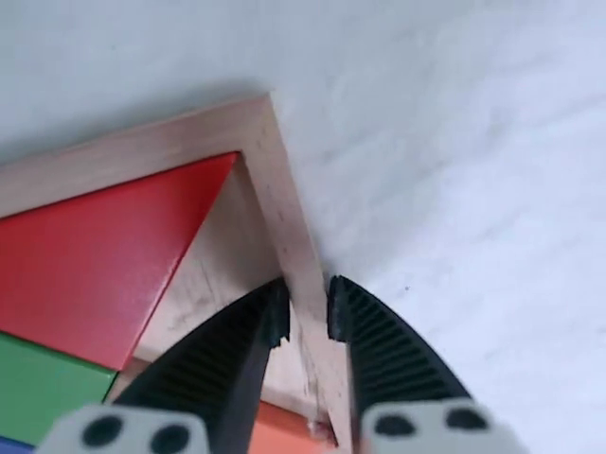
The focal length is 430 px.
| distance from camera to the wooden tray @ 280,194 | 103 millimeters |
| the spot at pixel 346,95 camera range | 103 millimeters |
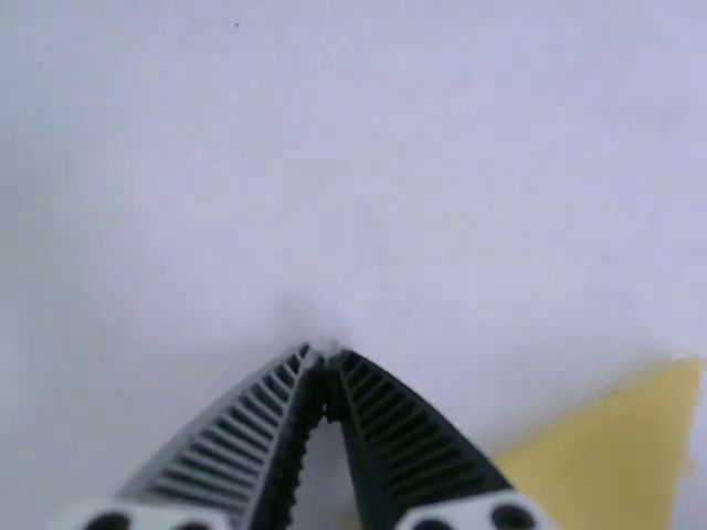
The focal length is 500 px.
| distance from camera to the spot at pixel 160,239 | 142 millimeters |
| the spot at pixel 377,479 camera range | 88 millimeters |
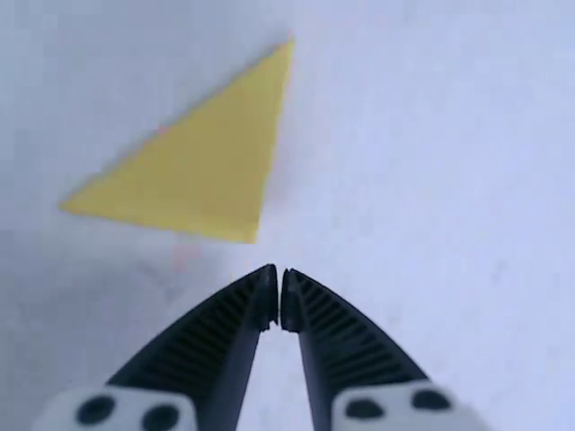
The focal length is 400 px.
| distance from camera to the spot at pixel 319,146 | 159 millimeters |
| the yellow triangle @ 199,161 camera range | 158 millimeters |
